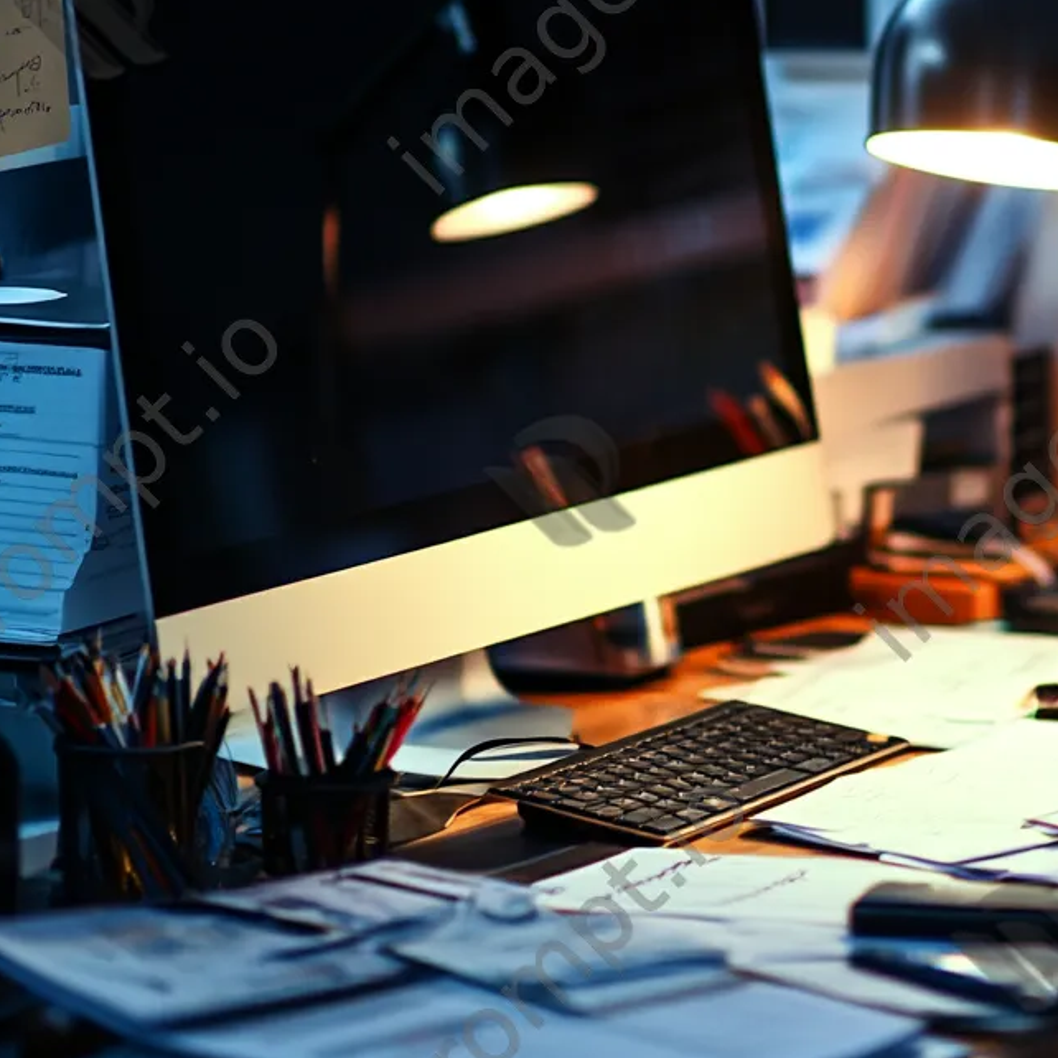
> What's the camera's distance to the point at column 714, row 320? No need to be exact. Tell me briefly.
2.1m from the camera.
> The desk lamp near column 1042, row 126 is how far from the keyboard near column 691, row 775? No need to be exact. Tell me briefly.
About 0.5m apart.
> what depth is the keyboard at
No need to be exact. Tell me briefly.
Somewhere near 1.9m.
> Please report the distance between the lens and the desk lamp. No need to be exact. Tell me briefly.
About 2.1m.
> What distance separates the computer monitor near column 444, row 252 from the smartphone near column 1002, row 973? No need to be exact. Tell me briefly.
Straight line: 0.6m.
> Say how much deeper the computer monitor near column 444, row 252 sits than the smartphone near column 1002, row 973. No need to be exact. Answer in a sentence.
It's 0.4m farther away.
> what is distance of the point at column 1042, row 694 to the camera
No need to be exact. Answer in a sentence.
The depth is 2.1m.
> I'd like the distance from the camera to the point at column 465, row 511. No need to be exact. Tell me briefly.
Looks like 1.9m.
